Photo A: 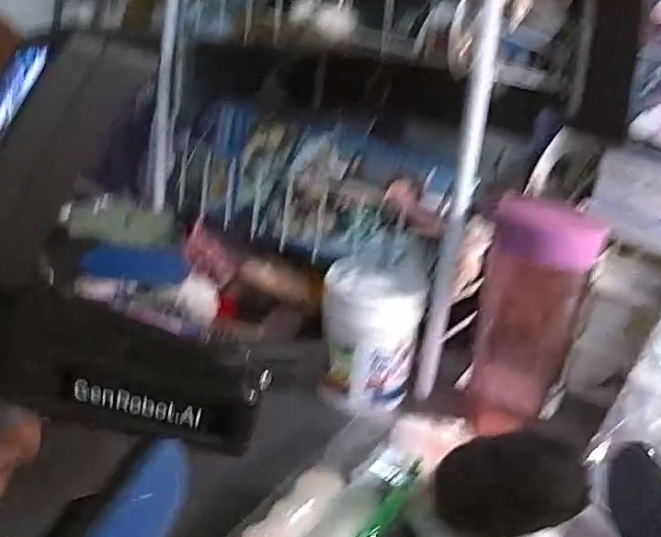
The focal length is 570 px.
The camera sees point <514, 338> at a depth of 34.3 cm.
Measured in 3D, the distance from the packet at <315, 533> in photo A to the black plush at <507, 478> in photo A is 9.7 cm.
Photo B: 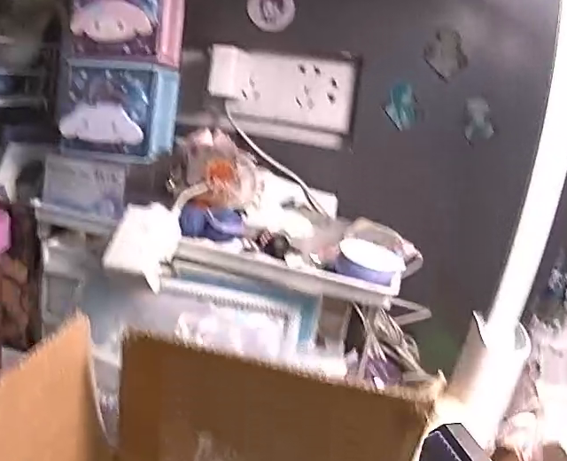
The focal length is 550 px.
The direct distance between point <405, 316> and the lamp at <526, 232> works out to 21.1 cm.
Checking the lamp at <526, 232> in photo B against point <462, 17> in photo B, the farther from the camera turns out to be point <462, 17> in photo B.
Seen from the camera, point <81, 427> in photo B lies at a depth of 21.0 cm.
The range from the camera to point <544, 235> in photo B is 40.0 cm.
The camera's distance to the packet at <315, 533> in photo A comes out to 25.4 cm.
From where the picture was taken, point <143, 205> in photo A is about 59.6 cm away.
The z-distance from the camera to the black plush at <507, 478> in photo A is 22.5 cm.
